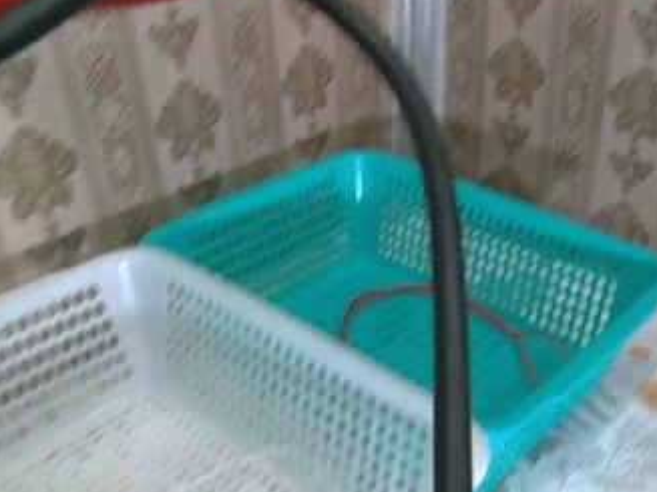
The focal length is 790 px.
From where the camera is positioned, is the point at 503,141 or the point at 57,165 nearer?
the point at 57,165

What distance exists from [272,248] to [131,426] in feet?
0.68

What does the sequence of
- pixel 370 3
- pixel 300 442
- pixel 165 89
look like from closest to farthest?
pixel 300 442
pixel 165 89
pixel 370 3

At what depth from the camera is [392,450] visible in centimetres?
45.9

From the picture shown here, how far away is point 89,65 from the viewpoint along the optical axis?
0.63 m

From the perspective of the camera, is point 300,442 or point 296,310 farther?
point 296,310

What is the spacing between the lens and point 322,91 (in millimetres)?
810

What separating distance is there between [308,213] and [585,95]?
294 mm

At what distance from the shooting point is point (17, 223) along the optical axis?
2.045ft

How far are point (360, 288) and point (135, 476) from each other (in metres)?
0.28

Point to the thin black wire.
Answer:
[441, 352]

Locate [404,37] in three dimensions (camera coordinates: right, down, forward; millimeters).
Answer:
(83, -220, 855)

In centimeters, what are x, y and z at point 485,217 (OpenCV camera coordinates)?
(13.8, -2.5, 68.3)

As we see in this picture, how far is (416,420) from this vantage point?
1.441ft

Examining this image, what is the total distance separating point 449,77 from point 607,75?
192mm

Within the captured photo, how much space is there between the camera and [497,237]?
678 millimetres

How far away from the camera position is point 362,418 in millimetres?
472

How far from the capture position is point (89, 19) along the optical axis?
619 millimetres
